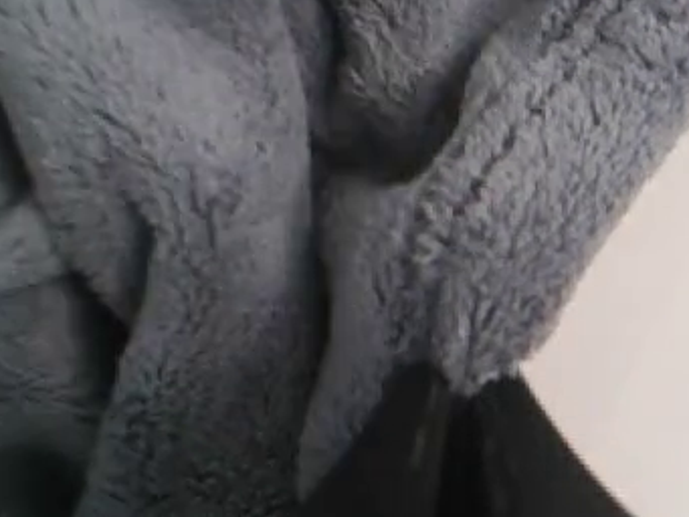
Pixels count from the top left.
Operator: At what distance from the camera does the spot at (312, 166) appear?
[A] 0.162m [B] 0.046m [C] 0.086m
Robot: A
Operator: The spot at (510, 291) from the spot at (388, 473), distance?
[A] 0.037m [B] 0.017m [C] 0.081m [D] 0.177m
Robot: A
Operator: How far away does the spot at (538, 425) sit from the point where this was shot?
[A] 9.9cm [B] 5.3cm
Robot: A
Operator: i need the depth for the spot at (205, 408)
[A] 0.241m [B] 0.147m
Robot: B
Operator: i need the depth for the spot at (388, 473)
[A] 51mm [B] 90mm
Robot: B
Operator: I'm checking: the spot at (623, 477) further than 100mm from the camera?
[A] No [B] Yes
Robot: B
